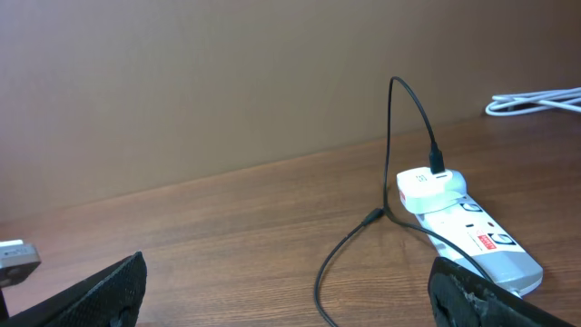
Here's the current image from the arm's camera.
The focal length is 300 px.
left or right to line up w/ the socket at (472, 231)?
right
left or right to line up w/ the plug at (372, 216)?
right
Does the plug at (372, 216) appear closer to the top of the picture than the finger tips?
yes
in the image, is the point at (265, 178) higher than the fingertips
yes
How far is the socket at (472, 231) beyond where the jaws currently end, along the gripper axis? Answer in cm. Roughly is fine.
17 cm
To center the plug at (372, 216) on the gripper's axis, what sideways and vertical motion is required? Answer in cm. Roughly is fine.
right: 11 cm / down: 16 cm
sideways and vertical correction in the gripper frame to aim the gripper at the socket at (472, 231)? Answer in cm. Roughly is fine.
right: 19 cm / down: 11 cm
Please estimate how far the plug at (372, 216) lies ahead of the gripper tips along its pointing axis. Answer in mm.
255 mm
